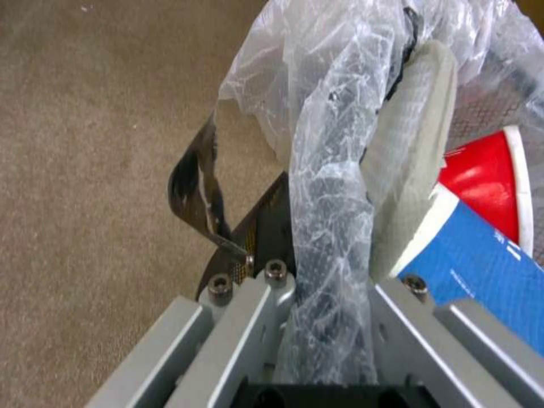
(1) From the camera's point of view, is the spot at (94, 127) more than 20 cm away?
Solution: yes
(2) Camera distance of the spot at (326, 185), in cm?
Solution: around 10.3 cm
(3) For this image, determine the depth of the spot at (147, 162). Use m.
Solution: around 0.505 m
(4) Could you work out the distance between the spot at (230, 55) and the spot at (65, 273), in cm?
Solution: around 52.2 cm
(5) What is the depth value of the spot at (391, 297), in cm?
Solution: around 8.5 cm
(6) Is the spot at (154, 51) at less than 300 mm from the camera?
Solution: no
